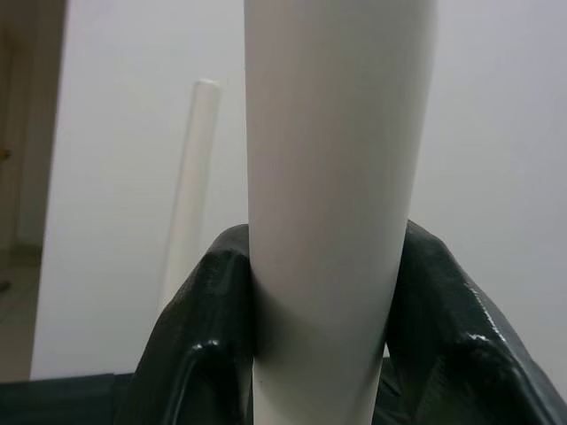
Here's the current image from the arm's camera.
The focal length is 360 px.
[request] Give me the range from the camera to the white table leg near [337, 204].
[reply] 0.060m.
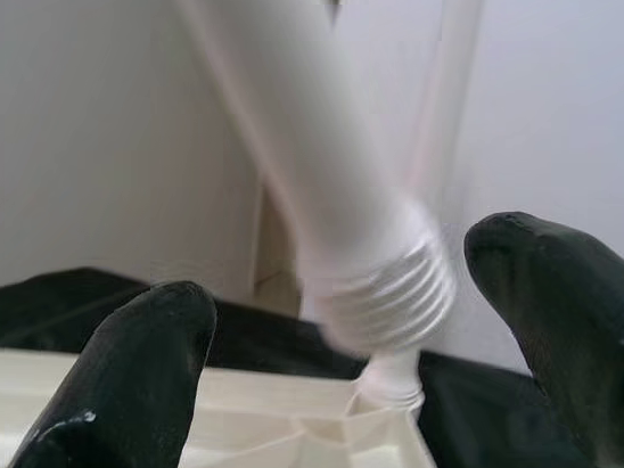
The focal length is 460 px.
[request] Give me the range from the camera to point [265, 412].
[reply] 0.321m.
